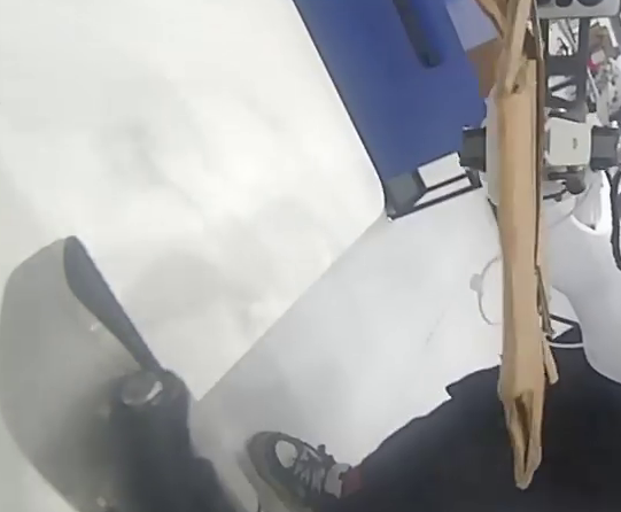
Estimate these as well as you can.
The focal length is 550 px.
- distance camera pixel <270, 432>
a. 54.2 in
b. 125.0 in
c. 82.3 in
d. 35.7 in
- a
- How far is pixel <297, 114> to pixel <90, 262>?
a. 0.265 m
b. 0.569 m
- b
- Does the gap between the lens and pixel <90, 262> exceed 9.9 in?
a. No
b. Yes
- a
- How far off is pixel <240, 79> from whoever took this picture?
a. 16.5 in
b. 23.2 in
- b
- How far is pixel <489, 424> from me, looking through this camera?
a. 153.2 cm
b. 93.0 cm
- b
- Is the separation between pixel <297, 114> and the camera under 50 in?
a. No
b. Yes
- b
